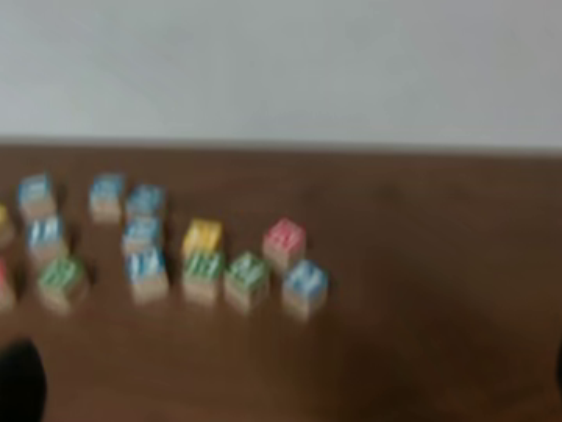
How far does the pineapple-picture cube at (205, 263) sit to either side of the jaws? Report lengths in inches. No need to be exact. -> 3 inches left
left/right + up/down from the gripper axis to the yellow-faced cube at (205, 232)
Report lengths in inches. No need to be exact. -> 3 inches left; 6 inches down
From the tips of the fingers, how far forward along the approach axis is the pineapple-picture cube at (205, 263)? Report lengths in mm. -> About 309 millimetres
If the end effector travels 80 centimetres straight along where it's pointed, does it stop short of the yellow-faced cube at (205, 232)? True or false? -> False
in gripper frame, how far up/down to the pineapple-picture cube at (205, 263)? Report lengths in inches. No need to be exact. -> 7 inches down
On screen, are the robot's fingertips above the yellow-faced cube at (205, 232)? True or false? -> False
